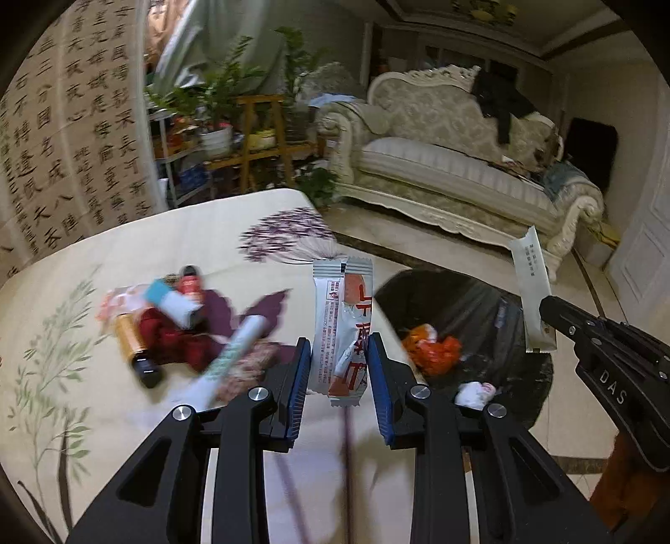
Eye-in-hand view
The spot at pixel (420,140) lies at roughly 1.7 m from the camera.
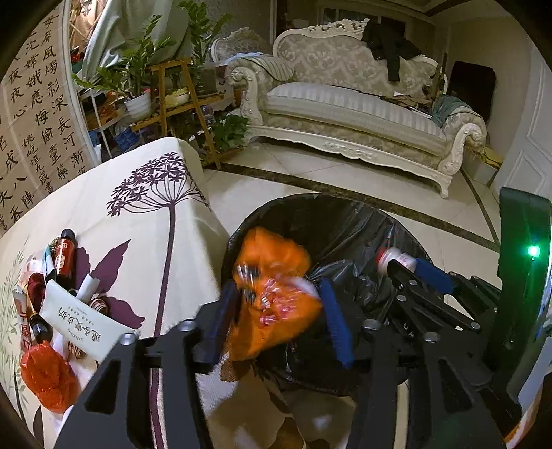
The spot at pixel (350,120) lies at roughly 1.1 m from the camera.
